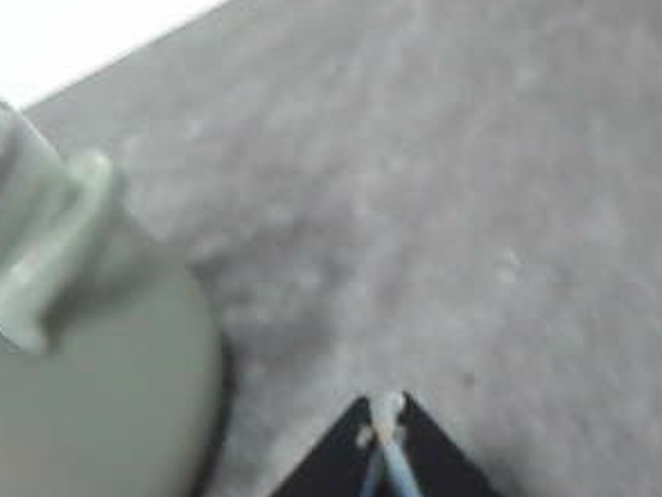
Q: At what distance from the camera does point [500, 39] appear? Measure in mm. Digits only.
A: 520
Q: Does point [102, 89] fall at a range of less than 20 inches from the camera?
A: no
